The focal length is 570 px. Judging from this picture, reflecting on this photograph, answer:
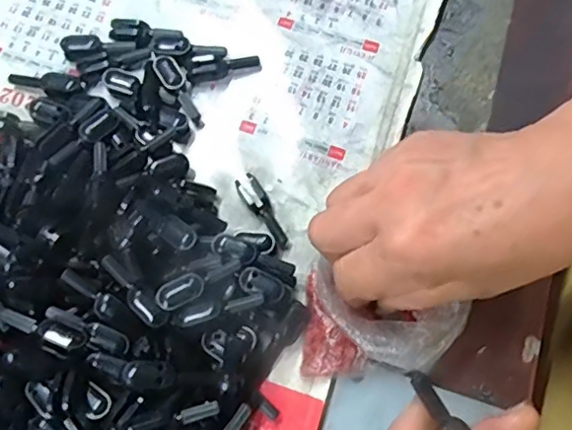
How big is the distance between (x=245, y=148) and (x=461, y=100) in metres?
0.129

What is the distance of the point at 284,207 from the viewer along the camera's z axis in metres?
0.315

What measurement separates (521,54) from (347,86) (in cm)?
10.4

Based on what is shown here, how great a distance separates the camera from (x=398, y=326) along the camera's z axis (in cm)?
26.6

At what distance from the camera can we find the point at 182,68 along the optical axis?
332 mm

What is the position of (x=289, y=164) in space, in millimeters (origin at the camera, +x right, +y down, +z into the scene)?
(2, -29, 322)

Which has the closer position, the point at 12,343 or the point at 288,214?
the point at 12,343

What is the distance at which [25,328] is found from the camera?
270 mm

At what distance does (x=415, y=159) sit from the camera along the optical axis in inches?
9.49

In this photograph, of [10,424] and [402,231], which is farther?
[10,424]

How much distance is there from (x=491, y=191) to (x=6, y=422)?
244mm

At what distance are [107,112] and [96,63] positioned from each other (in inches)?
1.43

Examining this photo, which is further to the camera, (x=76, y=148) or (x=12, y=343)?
(x=76, y=148)

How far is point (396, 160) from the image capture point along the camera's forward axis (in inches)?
9.84

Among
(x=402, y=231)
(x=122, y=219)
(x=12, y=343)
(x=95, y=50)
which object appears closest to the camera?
(x=402, y=231)

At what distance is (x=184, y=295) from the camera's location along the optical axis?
0.888 feet

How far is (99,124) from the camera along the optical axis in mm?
312

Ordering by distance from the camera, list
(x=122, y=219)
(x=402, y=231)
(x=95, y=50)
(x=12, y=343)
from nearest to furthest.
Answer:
(x=402, y=231) → (x=12, y=343) → (x=122, y=219) → (x=95, y=50)

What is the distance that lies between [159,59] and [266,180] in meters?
0.096

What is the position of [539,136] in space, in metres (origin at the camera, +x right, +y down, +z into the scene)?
(0.105, -0.032, 0.236)

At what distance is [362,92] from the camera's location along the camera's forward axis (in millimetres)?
332

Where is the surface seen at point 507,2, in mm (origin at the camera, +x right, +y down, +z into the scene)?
(135, -130, 347)

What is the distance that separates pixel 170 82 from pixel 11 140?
95mm
